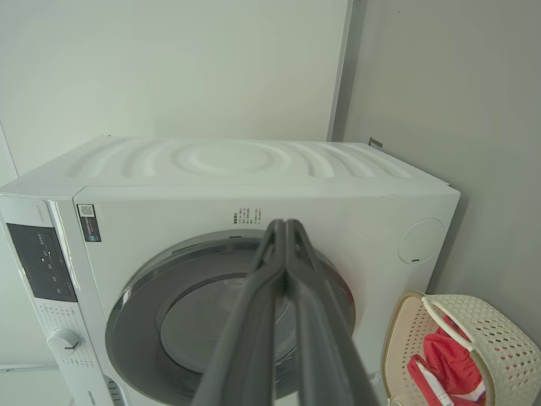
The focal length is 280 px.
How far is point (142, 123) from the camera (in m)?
0.840
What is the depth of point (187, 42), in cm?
77.3
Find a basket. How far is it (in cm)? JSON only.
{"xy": [507, 356], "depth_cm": 33.7}
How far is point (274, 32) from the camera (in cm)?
80.0
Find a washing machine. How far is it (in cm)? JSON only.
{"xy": [136, 219], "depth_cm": 36.5}
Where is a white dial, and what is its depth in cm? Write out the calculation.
Location: (63, 340)
Edge pixels: (52, 333), (74, 351)
Size in the image = √((74 - 52)² + (351 - 333)²) = 28 px
Real size ≈ 4.6 cm
Distance from the camera = focal length × real size / size in the image = 280 × 4.6 / 28 = 46.0 cm
